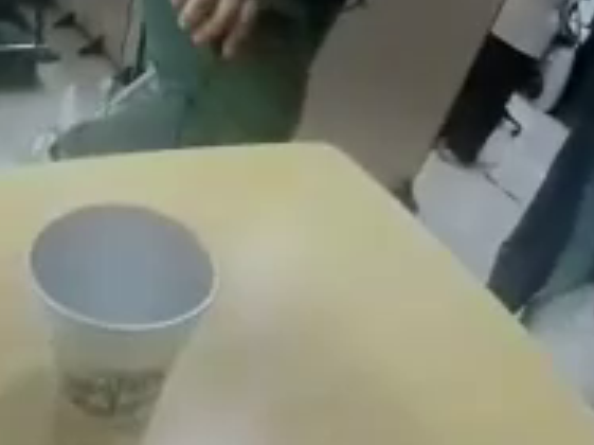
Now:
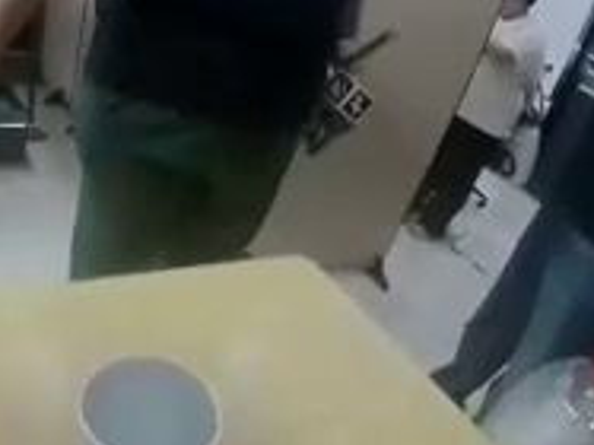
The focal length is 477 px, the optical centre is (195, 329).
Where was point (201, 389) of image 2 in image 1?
[195, 244]
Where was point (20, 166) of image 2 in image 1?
[31, 88]
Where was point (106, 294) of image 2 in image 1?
[98, 174]
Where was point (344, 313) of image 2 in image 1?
[376, 200]
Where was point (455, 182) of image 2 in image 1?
[487, 107]
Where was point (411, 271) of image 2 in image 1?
[442, 196]
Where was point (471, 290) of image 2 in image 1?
[504, 217]
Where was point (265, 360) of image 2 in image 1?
[281, 246]
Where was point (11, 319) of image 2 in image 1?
out of view
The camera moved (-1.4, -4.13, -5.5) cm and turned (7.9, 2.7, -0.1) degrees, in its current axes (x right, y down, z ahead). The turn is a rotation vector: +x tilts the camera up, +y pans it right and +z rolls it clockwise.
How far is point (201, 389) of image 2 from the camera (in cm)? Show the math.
Same point in image 1: (195, 244)
Lens distortion: small
Without the rotation = (195, 244) rotated by (-7.9, -2.7, 0.1) degrees = (173, 311)
Disparity in y = 311 - 389 = -78 px
Pixels from centre = 311 - 329 = -18 px
Depth = (focal length * move down - pixels from centre * move ahead) / disparity = (477 * (-4.13) - (-18) * (-5.5)) / (-78) = (-1970.01 - 99) / (-78) = -2069.01 / (-78) = 26.5 cm
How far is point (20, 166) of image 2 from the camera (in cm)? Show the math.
Same point in image 1: (31, 88)
Lens distortion: too large to triangulate
Depth by eye ≈ 220.0 cm
